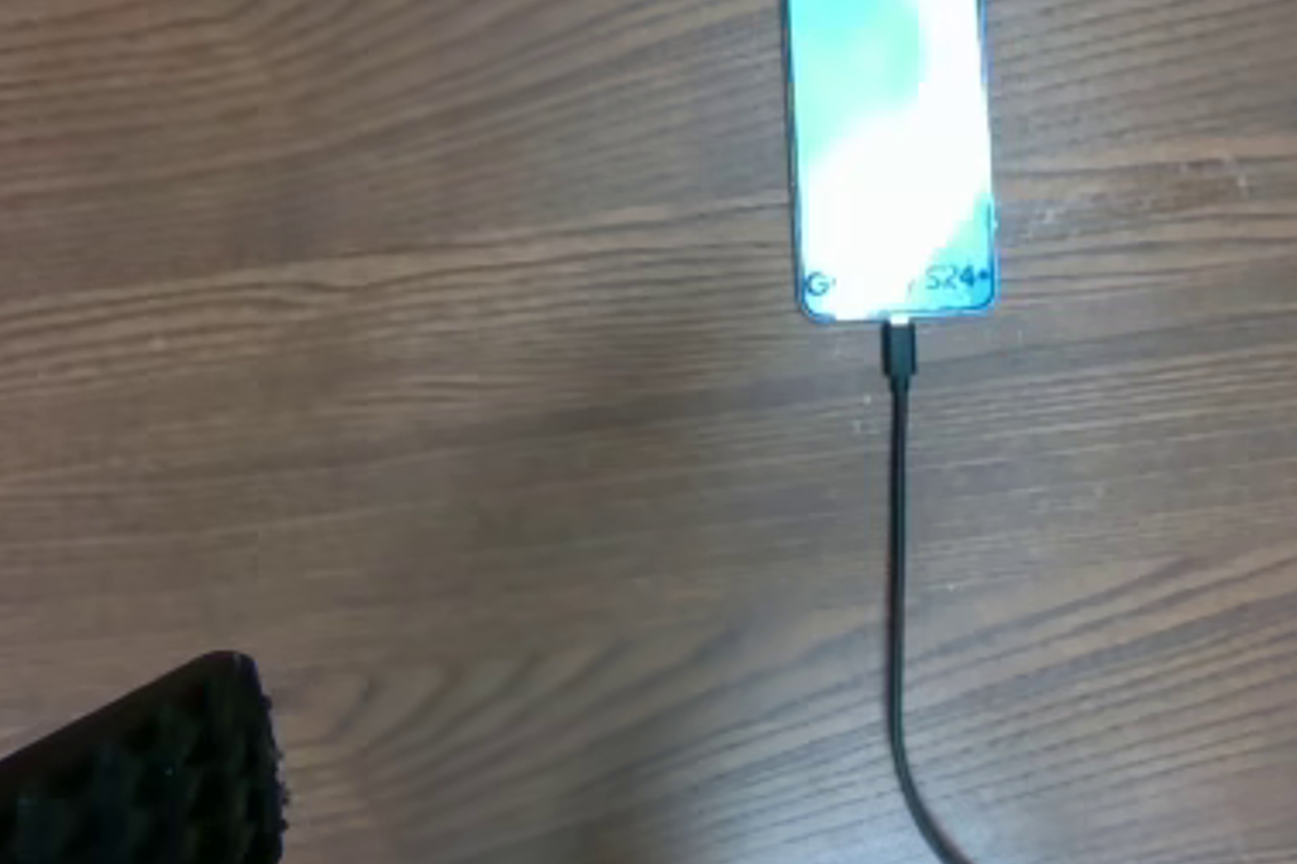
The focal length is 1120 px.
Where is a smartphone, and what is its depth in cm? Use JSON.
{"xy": [889, 91], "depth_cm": 42.6}
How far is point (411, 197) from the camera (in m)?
0.43
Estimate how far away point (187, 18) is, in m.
0.42
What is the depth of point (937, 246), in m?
0.43
